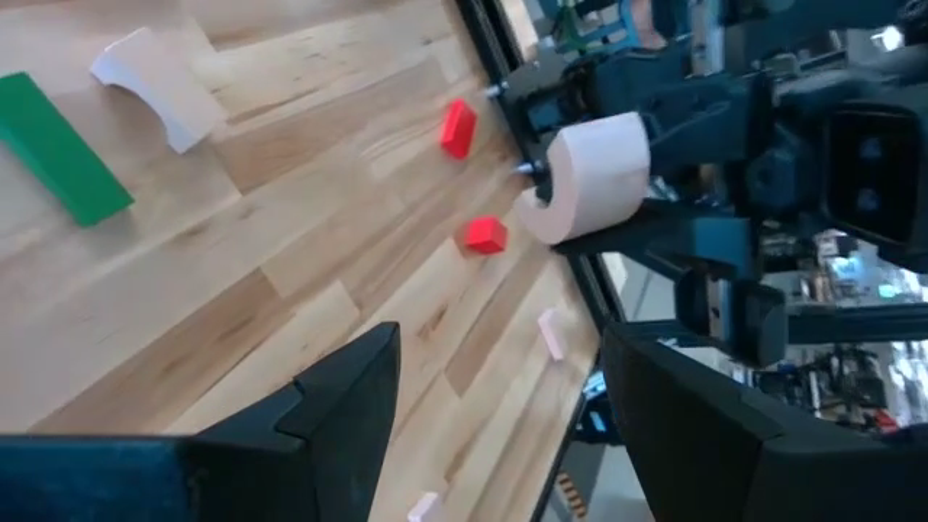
> If the camera image were flipped horizontally, on which side of the plain light-wood block at (134,65) would the red painted block at (461,116) appear, right or left? Return JSON.
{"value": "left"}
> Packing a shelf left to right in the order shown in the photo, does the plain light-wood block at (134,65) go in after or before the red painted block at (461,116)? Return JSON.
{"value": "before"}
> With only the camera's flash as light, would the red painted block at (461,116) receive more flash light than the plain light-wood block at (134,65)? Return JSON.
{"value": "no"}
> Suppose a cable pulls the red painted block at (461,116) and the plain light-wood block at (134,65) toward the lens at the same speed. Does the red painted block at (461,116) arrive first? Return JSON.
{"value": "no"}
